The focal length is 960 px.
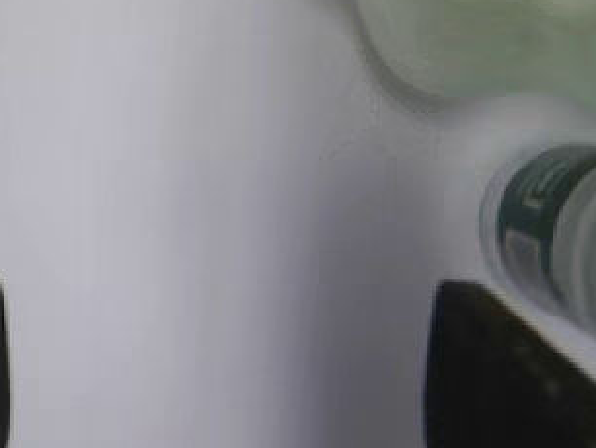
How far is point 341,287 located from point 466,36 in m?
0.097

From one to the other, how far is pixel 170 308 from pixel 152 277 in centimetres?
1.3

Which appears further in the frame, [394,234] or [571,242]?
[394,234]

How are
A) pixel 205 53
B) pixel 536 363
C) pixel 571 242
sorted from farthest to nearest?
pixel 205 53 > pixel 571 242 > pixel 536 363

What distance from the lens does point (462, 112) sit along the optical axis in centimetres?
34.2

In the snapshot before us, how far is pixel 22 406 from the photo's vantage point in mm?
342

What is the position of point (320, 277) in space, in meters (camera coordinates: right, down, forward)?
(0.008, 0.018, 0.344)

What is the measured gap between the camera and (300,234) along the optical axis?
34.2 cm

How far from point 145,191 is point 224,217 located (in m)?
0.030

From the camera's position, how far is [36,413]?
34.2 centimetres

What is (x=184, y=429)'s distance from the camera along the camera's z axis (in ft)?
1.137

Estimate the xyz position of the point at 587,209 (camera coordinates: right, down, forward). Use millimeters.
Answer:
(72, -4, 253)

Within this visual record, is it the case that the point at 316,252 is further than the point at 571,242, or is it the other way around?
the point at 316,252

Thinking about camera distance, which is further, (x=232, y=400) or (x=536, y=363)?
(x=232, y=400)

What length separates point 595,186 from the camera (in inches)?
10.14

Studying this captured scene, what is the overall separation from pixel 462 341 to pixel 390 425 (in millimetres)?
249

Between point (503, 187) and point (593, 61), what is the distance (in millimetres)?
50

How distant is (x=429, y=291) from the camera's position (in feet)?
1.141

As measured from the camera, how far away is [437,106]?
34.1 centimetres

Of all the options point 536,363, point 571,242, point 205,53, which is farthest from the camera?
point 205,53

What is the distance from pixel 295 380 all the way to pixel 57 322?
0.282ft

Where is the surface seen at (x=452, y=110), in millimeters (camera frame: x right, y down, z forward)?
(54, -40, 342)

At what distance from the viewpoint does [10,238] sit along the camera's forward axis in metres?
0.335
